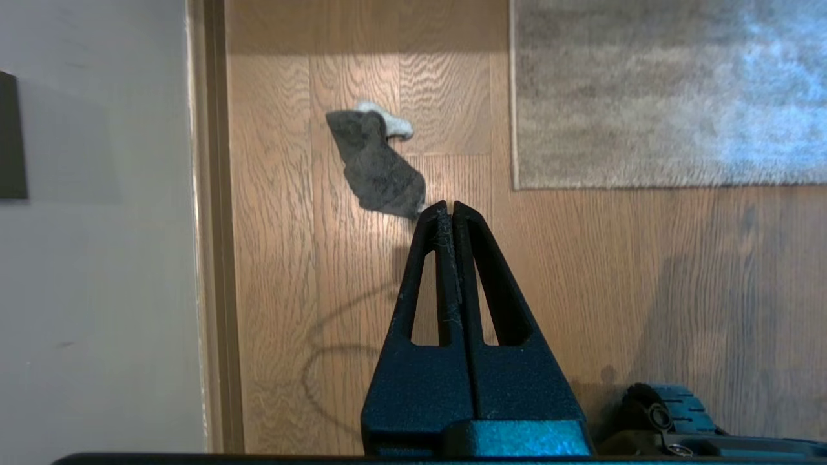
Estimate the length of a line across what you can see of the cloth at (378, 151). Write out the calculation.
Real size ≈ 16.5 cm
Edges: (362, 101), (399, 216)
Apparent size = √((399 − 362)² + (216 − 101)²) = 121 px
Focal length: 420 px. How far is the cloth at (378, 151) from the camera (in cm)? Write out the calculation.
Distance from the camera = focal length × real size / apparent size = 420 × 16.5 / 121 = 57.3 cm
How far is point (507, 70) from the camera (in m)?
0.586
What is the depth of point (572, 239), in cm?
60.6
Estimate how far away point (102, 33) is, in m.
0.373
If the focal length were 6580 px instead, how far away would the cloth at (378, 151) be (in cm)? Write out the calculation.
Distance from the camera = focal length × real size / apparent size = 6580 × 16.5 / 121 = 897.3 cm
